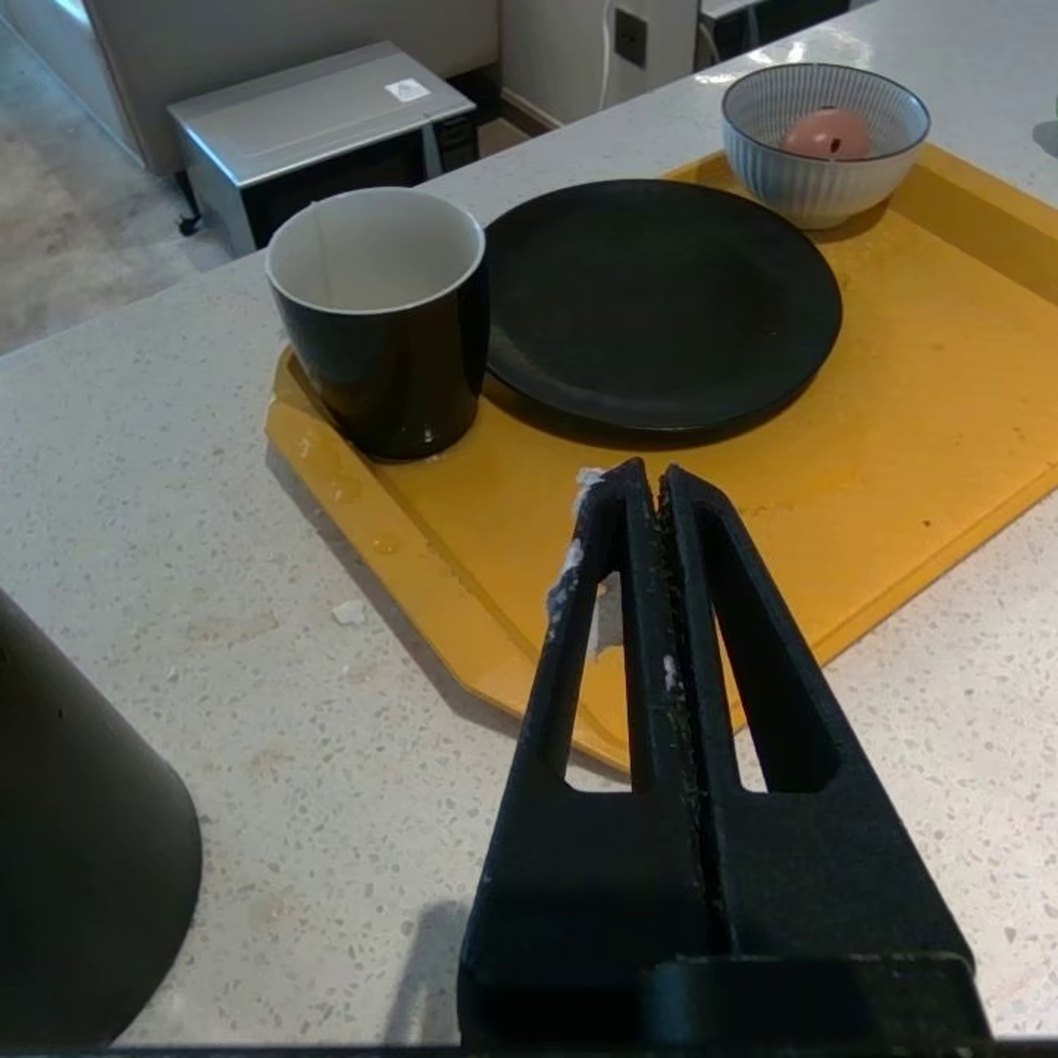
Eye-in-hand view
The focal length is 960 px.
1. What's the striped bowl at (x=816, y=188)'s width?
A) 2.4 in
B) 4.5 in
B
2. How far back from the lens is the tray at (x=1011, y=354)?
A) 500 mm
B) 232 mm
A
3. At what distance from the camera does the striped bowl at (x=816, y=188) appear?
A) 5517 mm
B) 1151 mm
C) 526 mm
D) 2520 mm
C
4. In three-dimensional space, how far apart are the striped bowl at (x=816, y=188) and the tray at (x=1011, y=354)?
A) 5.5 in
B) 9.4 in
A
